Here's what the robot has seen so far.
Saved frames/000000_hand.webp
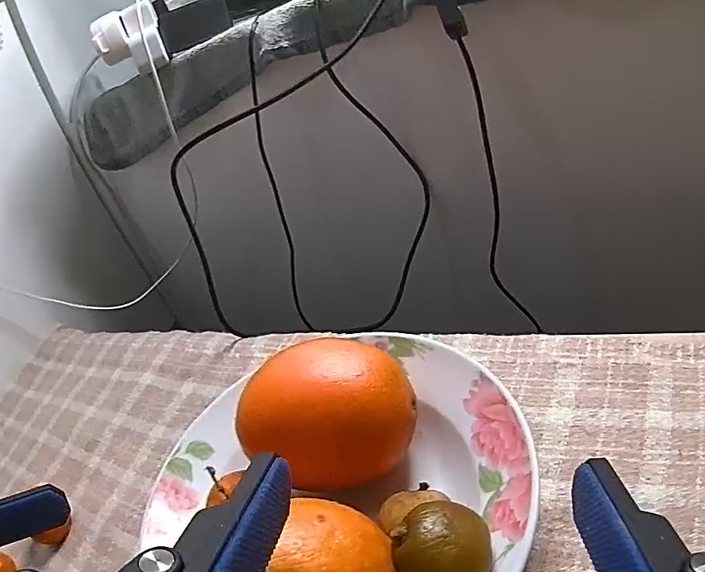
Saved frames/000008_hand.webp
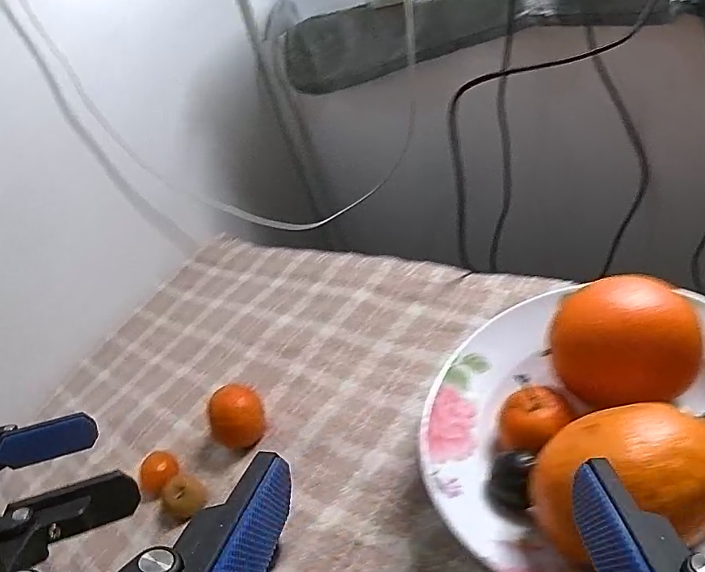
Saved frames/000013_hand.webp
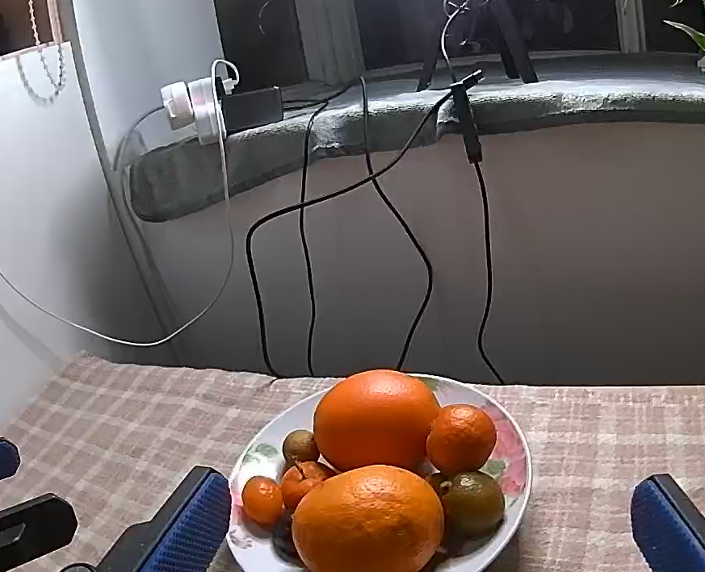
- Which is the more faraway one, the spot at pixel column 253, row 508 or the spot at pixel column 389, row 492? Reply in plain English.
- The farther one is the spot at pixel column 253, row 508.
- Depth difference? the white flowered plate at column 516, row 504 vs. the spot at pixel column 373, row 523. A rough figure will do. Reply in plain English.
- Around 3cm, I think.
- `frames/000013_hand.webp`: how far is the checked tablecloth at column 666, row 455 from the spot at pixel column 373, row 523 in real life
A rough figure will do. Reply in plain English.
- I'd say 19cm.
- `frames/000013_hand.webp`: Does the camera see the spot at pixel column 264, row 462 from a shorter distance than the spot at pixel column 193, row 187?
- yes
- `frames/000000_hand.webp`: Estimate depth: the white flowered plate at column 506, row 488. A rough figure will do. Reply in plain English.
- Roughly 16cm.
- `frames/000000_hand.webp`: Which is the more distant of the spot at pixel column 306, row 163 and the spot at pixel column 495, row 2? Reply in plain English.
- I think the spot at pixel column 306, row 163.
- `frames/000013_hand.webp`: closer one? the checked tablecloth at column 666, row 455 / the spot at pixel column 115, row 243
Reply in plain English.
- Pretty sure it's the checked tablecloth at column 666, row 455.
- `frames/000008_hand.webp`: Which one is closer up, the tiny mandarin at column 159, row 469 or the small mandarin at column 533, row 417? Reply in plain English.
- Should be the small mandarin.
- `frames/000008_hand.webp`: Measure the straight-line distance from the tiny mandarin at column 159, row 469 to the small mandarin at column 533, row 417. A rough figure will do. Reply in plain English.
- Somewhere around 22cm.
